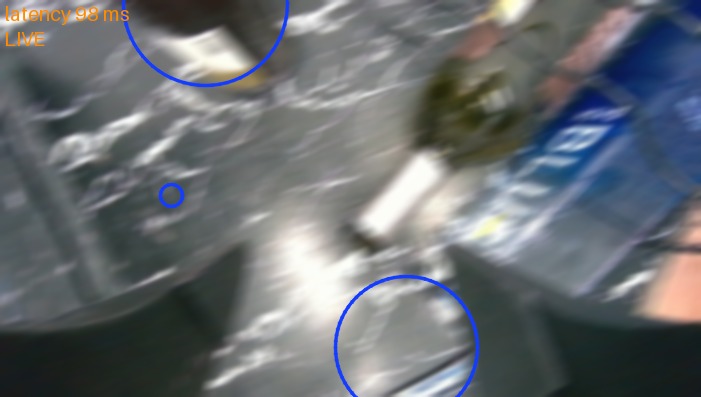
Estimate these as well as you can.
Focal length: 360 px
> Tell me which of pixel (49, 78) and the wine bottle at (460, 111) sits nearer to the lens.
The wine bottle at (460, 111).
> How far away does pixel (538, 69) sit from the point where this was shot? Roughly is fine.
About 0.19 m.
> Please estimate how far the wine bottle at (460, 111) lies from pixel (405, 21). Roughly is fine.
About 0.12 m.
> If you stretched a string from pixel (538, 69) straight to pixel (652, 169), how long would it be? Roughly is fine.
About 0.08 m.
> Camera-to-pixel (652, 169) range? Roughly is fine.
About 0.19 m.
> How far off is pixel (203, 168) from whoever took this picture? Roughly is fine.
About 0.30 m.
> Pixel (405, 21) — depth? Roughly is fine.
About 0.28 m.
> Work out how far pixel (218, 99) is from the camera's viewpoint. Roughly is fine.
About 0.29 m.
